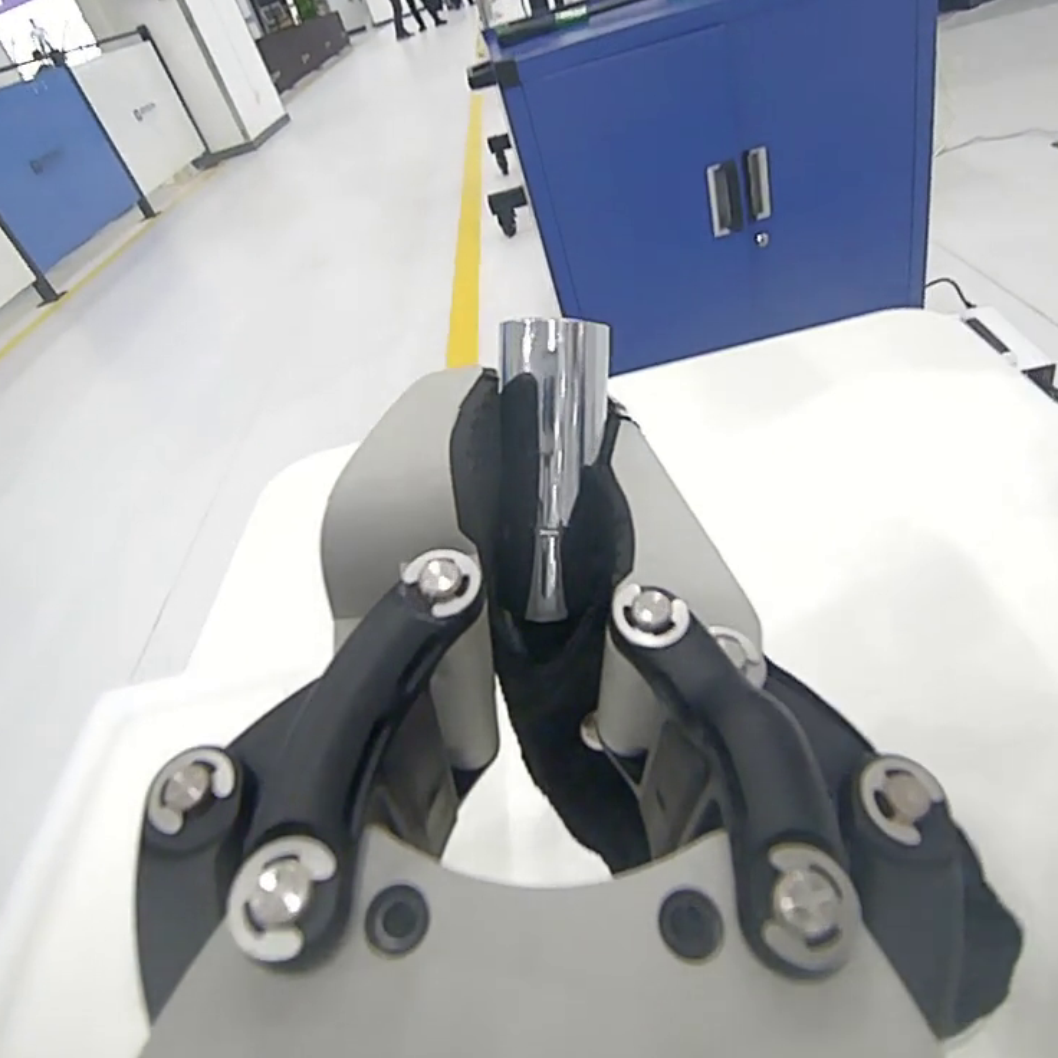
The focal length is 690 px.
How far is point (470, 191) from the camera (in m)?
3.136
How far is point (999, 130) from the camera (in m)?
2.318
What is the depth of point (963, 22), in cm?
346.7
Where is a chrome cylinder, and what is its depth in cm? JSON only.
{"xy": [559, 354], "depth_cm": 10.8}
